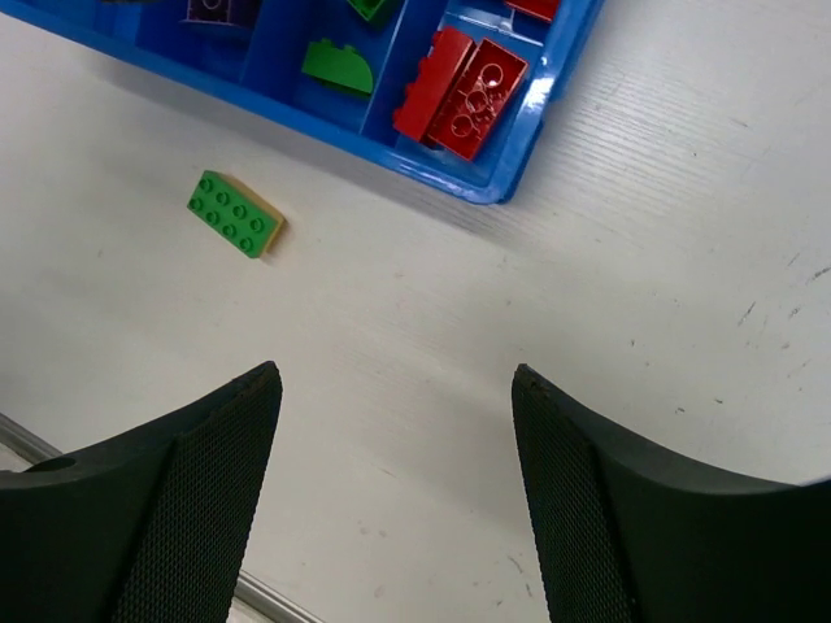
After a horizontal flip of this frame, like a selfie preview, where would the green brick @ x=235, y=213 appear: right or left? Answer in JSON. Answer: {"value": "right"}
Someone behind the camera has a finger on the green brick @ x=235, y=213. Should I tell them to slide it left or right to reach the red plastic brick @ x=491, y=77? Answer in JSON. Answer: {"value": "right"}
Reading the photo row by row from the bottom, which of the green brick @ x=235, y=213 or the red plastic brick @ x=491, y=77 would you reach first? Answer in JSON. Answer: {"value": "the green brick"}
